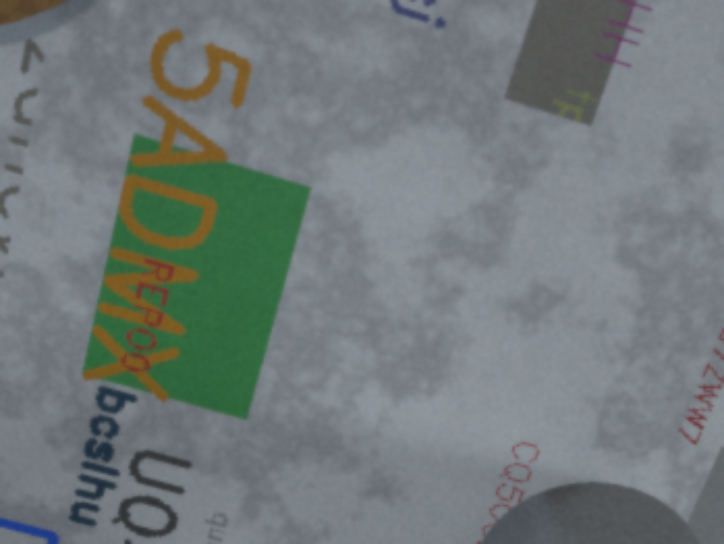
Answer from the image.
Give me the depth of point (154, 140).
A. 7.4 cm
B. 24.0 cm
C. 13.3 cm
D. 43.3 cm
B.
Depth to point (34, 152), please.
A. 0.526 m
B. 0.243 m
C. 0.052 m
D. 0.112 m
B.
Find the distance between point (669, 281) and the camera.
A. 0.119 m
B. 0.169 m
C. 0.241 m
C.
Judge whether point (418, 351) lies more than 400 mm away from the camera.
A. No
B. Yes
A.
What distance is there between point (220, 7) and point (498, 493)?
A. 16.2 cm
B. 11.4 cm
B.
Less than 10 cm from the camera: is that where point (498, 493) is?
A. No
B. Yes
A.
